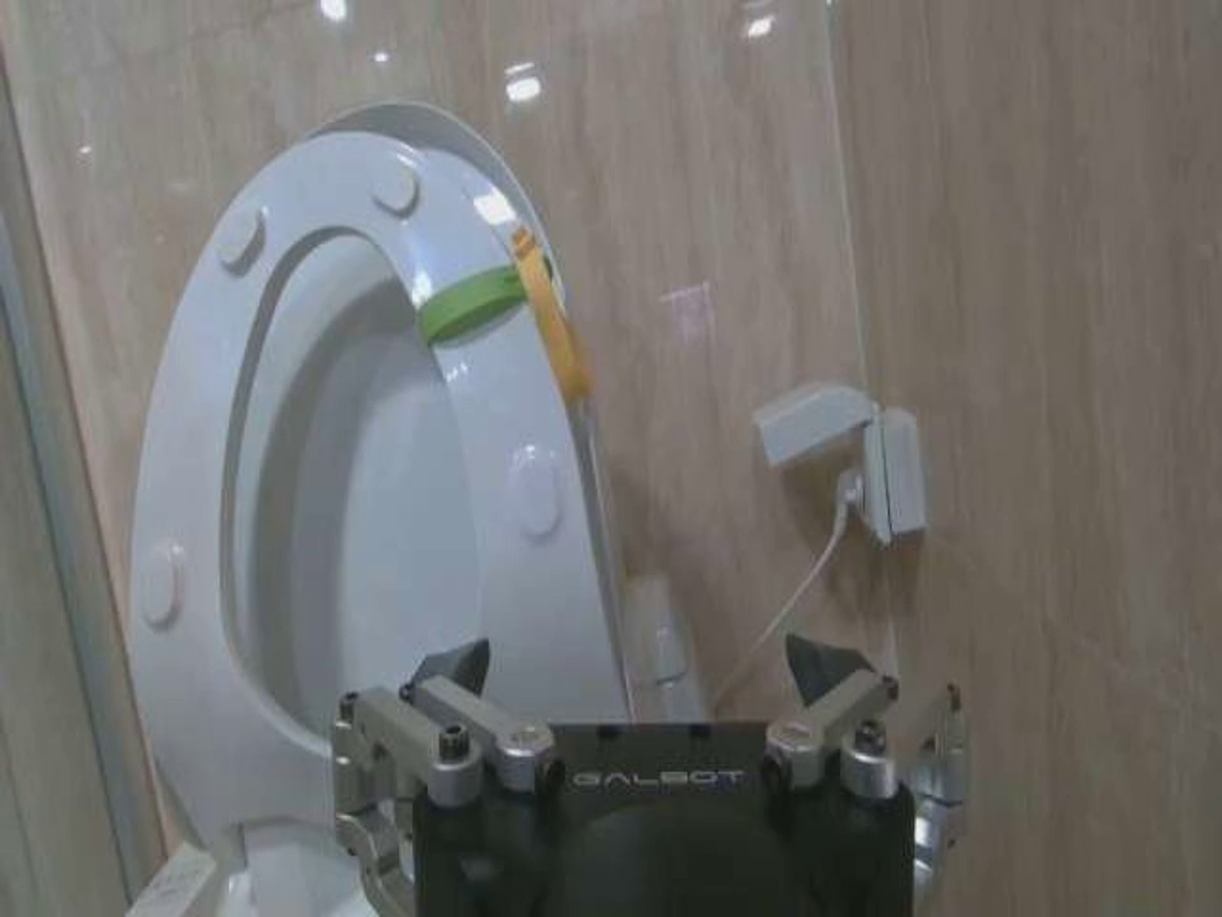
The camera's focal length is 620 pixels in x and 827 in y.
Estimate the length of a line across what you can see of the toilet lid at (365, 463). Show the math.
True size ≈ 34.4 cm
Edges: (135, 506), (571, 426)
Size in pixels = sqrt((571 - 135)^2 + (506 - 426)^2) = 443 px
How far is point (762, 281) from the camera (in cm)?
80.1
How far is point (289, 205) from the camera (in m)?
0.48
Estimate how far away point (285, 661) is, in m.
0.51
